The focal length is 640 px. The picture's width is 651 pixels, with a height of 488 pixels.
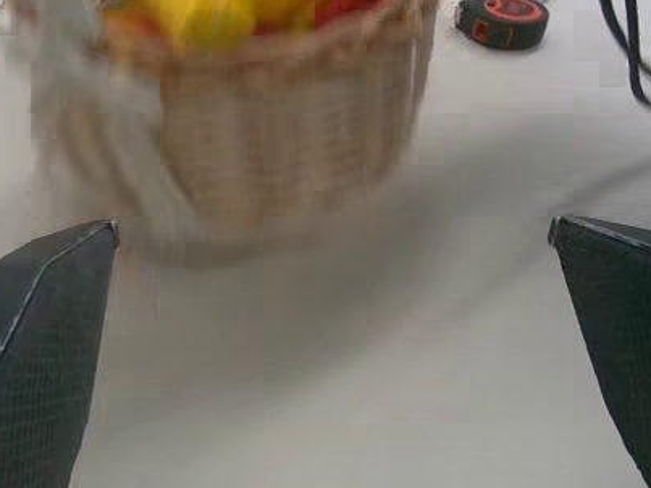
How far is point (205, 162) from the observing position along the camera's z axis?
0.247m

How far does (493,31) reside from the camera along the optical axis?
0.499 m

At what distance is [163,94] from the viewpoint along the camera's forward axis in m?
0.223

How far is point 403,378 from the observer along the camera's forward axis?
0.288 meters

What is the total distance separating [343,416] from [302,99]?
0.132 metres

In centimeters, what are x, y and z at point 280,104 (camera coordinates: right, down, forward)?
(-1.7, -5.2, 23.4)

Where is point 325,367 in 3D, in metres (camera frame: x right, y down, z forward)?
(-0.001, 0.054, 0.288)

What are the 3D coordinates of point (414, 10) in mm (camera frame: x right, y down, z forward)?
(36, -96, 258)

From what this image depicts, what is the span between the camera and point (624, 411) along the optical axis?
8.9 centimetres

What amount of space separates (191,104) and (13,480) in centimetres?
18.2

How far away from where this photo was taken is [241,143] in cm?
24.2

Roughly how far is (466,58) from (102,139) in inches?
13.16

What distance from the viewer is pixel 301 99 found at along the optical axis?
0.237 meters

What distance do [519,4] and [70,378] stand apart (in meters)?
0.520

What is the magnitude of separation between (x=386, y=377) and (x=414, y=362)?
0.015 meters

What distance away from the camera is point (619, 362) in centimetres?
9.0

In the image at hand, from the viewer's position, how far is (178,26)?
10.28 inches
